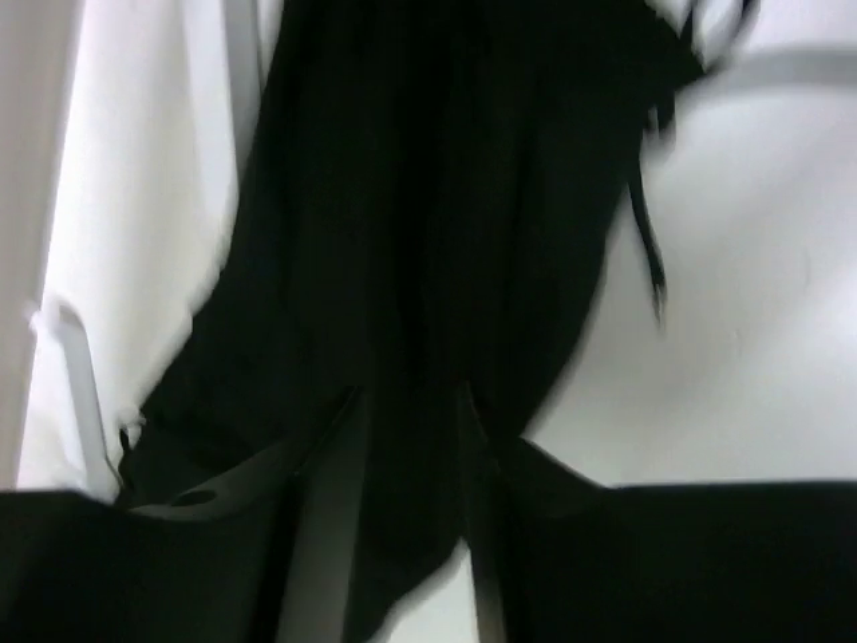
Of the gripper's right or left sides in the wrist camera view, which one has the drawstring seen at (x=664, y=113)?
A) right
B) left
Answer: A)
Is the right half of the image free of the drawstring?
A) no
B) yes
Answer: A)
